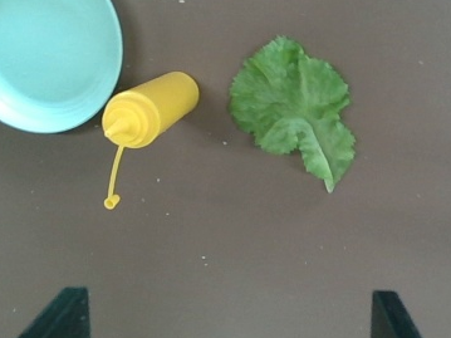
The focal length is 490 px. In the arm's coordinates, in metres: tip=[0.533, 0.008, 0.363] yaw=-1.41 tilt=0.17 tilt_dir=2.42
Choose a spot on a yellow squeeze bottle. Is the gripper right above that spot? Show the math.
Yellow squeeze bottle: at (140, 113)
Where the gripper would land: (297, 107)
Offset right in the picture ≈ -0.115 m
Offset up in the picture ≈ 0.020 m
Picture right, in the arm's axes = (cos(yaw), sin(yaw)) = (cos(-1.41), sin(-1.41)) = (0.160, -0.987)
Picture up, in the arm's axes = (-sin(yaw), cos(yaw)) = (0.987, 0.160)
Move = offset right * picture right + offset up * picture up = -0.115 * (0.160, -0.987) + 0.020 * (0.987, 0.160) = (0.001, 0.117) m
Goal = tip + move = (0.533, 0.008) + (0.001, 0.117) = (0.534, 0.125) m
Length of the move = sqrt(0.001^2 + 0.117^2) = 0.117 m
Lined up (within 0.02 m)? 0.117 >= 0.02, so no
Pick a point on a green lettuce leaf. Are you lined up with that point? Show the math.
Green lettuce leaf: at (290, 97)
Where the gripper would land: (297, 107)
Offset right in the picture ≈ -0.006 m
Offset up in the picture ≈ 0.010 m
Picture right, in the arm's axes = (cos(yaw), sin(yaw)) = (cos(-1.41), sin(-1.41)) = (0.160, -0.987)
Picture up, in the arm's axes = (-sin(yaw), cos(yaw)) = (0.987, 0.160)
Move = offset right * picture right + offset up * picture up = -0.006 * (0.160, -0.987) + 0.010 * (0.987, 0.160) = (0.009, 0.008) m
Goal = tip + move = (0.533, 0.008) + (0.009, 0.008) = (0.542, 0.016) m
Length of the move = sqrt(0.009^2 + 0.008^2) = 0.012 m
Lined up (within 0.02 m)? 0.012 < 0.02, so yes
